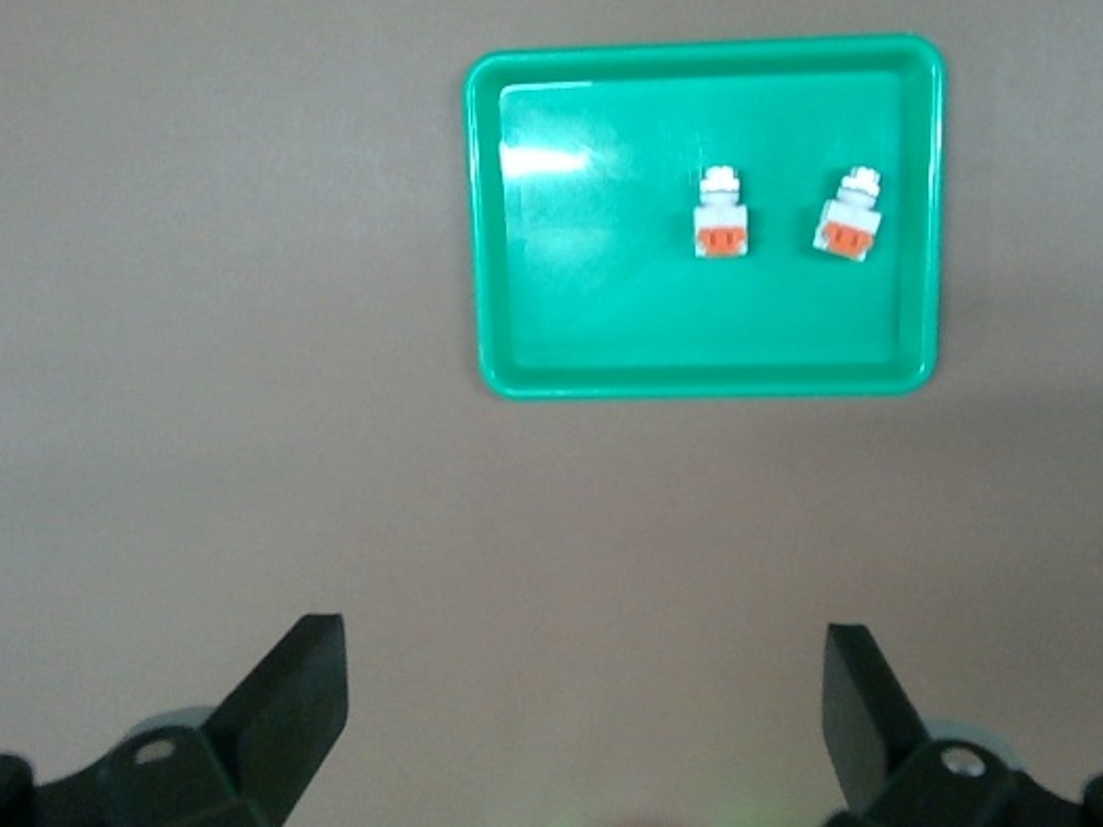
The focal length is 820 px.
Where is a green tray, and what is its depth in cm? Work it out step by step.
Position in the image: (591, 139)
Opposite edges: (474, 232), (938, 212)
Size in pixels = sqrt((938 - 474)**2 + (232 - 212)**2) = 464 px
Real size ~ 33.3 cm
Depth = focal length * real size / size in pixels = 820 * 33.3 / 464 = 58.8 cm
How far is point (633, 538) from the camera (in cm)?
65.7
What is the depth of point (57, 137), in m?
0.624
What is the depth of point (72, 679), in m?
0.711
